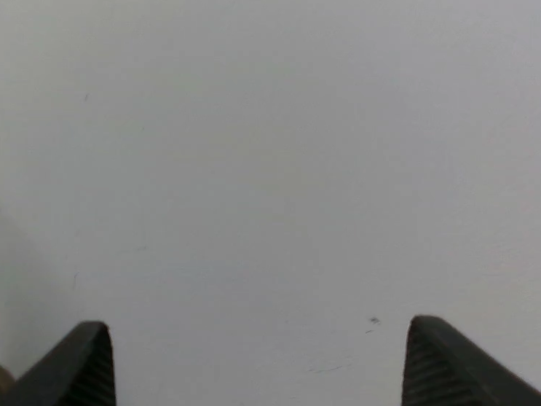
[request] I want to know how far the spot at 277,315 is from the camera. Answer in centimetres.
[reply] 41.0 cm.
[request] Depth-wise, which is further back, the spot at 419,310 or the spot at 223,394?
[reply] The spot at 223,394.
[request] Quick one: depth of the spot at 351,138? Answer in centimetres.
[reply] 37.3 cm.
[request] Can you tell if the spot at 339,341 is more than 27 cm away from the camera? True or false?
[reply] True.
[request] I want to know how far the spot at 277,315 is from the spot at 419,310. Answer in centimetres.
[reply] 9.0 cm.
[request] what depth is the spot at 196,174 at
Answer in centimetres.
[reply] 42.7 cm.
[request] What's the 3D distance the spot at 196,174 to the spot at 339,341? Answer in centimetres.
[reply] 13.9 cm.
